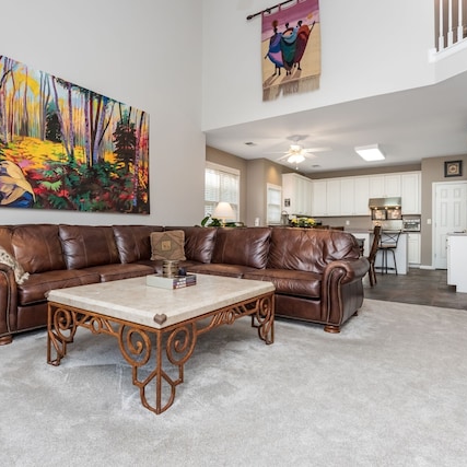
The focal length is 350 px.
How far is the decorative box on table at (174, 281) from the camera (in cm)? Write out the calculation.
Endpoints: (146, 282), (196, 281)
True size ≈ 34.2 cm
Apparent size = √((196 − 146)² + (282 − 281)²) = 50 px
Depth = focal length × true size / apparent size = 350 × 34.2 / 50 = 239.4 cm
